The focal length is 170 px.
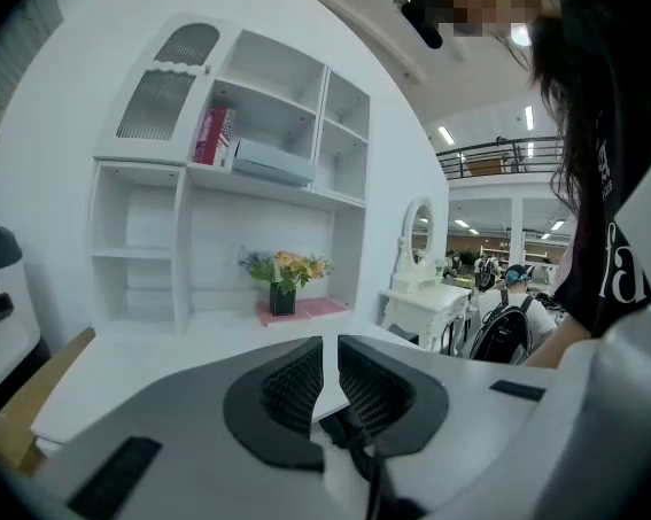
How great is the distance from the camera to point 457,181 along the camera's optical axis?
3.522 m

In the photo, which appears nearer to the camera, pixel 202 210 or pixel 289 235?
pixel 202 210

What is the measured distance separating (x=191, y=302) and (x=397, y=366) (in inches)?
30.87

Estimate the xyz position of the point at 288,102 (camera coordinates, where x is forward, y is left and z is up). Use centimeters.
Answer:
(48.7, 13.6, 56.7)

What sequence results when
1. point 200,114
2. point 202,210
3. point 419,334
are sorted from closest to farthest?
point 200,114, point 202,210, point 419,334

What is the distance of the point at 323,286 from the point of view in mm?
957

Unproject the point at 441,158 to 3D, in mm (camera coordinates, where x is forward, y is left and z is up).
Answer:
(3764, -3154, 2743)

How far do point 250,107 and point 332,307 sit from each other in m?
0.931

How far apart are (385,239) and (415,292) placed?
51.8 cm

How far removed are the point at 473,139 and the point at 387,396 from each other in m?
6.460

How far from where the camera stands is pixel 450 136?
11.968 feet

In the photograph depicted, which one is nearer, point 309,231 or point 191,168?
point 191,168

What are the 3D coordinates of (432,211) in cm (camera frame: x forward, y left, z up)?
(154.9, -107.9, 48.4)

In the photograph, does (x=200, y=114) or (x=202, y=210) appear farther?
(x=202, y=210)

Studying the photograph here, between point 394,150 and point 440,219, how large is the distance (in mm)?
1179

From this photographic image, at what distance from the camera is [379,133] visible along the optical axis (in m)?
1.065

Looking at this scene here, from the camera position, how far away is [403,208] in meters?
1.358

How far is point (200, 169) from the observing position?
394mm

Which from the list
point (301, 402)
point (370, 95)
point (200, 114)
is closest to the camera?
point (301, 402)

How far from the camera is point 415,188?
1435mm

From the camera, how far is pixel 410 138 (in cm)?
132.8

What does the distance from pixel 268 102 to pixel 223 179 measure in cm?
33.2

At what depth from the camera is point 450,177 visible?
375.7 cm
